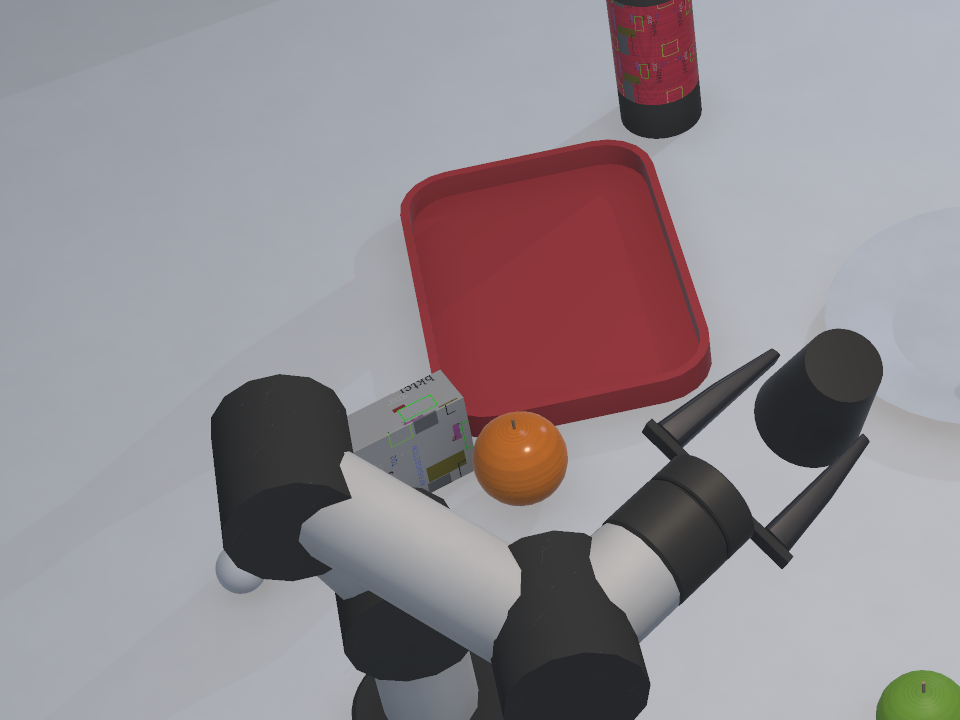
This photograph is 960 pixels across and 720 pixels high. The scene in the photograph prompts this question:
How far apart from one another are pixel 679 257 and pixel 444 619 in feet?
2.089

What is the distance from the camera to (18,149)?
2223 millimetres

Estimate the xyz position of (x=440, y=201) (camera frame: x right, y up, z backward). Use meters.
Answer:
(-0.036, 0.145, -2.072)

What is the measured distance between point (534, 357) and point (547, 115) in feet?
1.071

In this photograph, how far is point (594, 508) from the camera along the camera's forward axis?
1.787 m

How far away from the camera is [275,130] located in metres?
2.187

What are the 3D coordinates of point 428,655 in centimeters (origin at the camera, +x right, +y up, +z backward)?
(-3.5, -19.8, -152.0)

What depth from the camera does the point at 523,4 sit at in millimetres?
2275

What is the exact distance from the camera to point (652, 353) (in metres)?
1.895

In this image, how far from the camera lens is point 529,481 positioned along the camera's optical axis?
1.755m

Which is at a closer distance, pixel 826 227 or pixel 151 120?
pixel 826 227

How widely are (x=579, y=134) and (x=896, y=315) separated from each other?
1.263 feet

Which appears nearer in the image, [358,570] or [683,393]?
[358,570]

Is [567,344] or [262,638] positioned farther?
[567,344]

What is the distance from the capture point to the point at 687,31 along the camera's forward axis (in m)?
2.030

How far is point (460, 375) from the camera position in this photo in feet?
6.263

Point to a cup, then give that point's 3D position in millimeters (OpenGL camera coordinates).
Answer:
(819, 398), at (216, -24, -1442)

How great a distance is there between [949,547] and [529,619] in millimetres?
483
